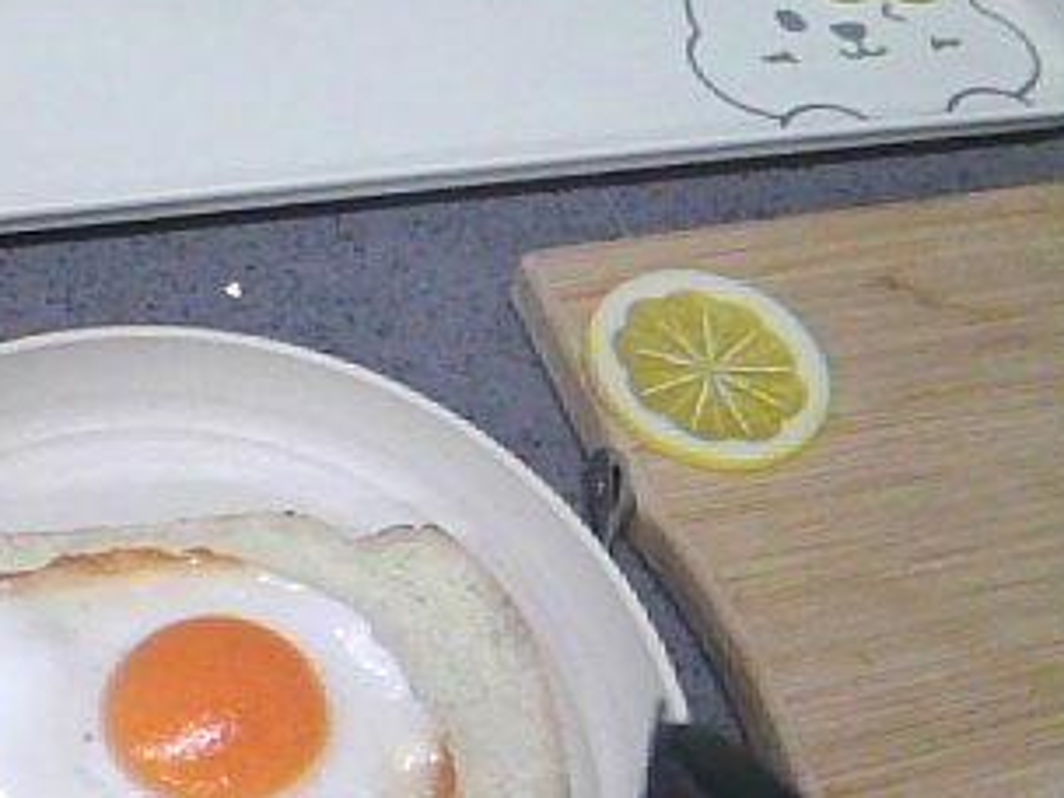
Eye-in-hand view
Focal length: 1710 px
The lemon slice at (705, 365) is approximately 57 mm in width.
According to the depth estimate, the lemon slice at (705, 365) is 399 mm from the camera.
